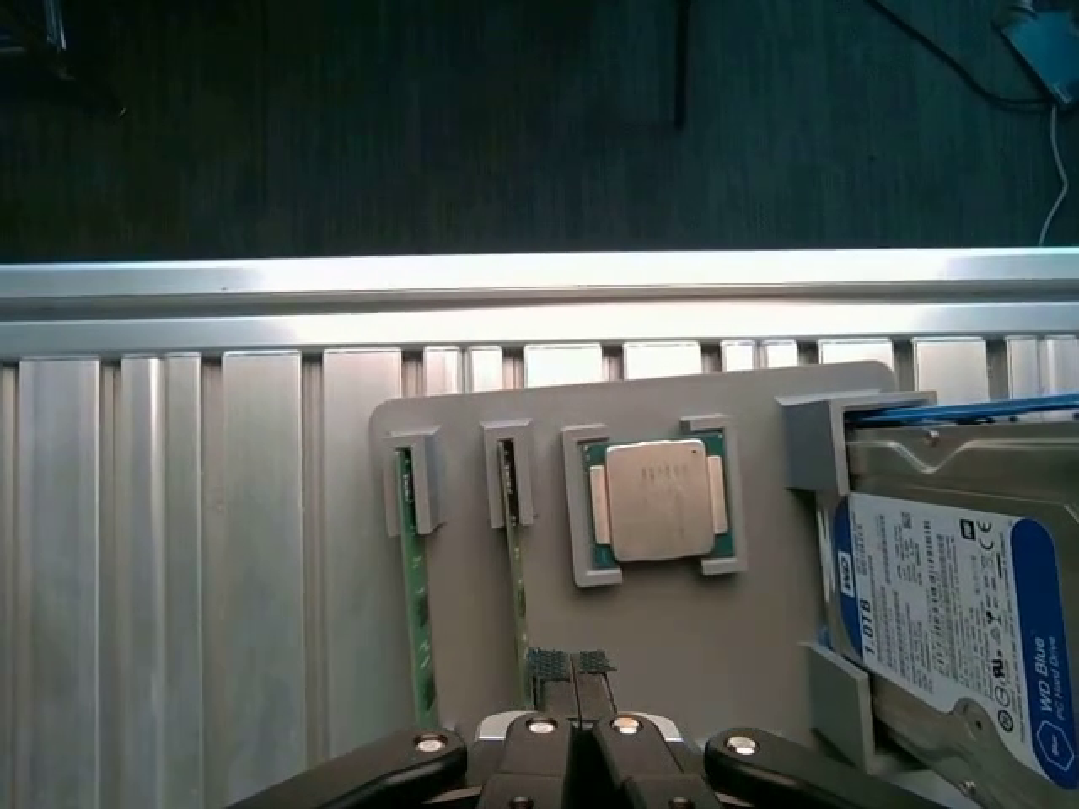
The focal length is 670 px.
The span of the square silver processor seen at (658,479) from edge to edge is 0.037 m.
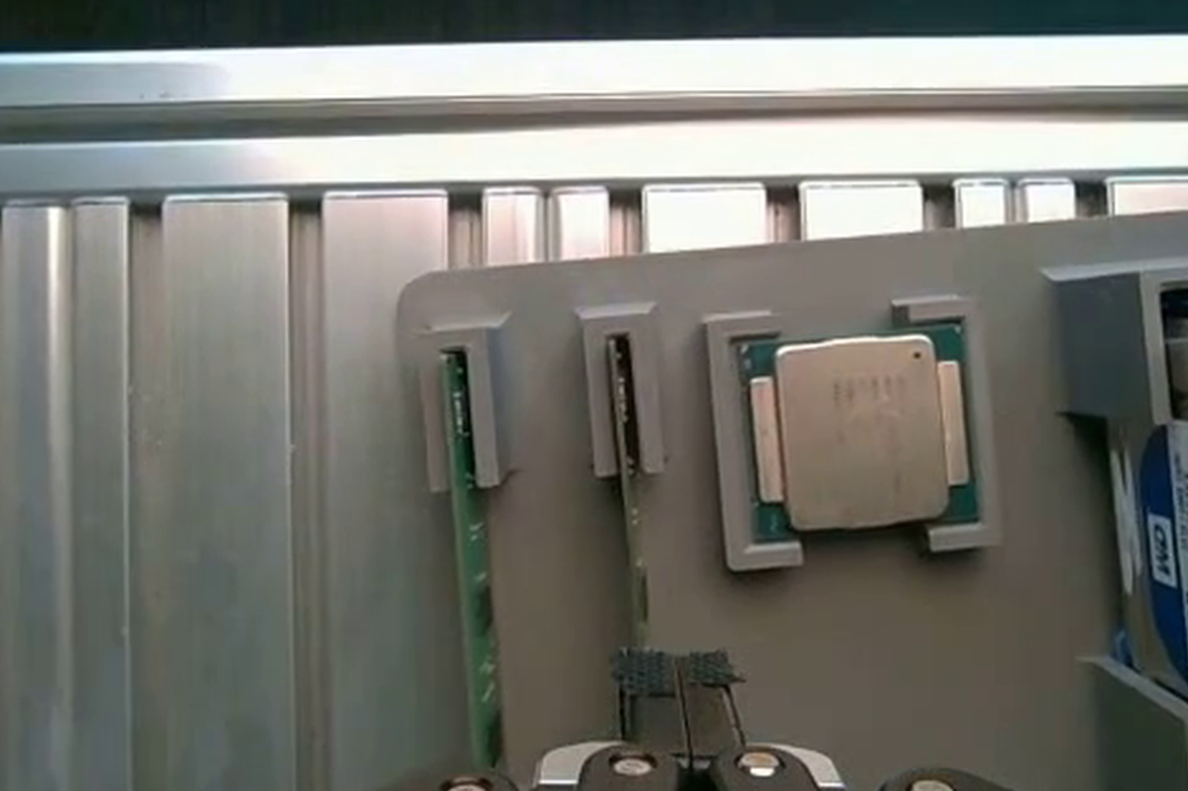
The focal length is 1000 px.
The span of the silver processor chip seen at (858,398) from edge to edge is 0.038 m.
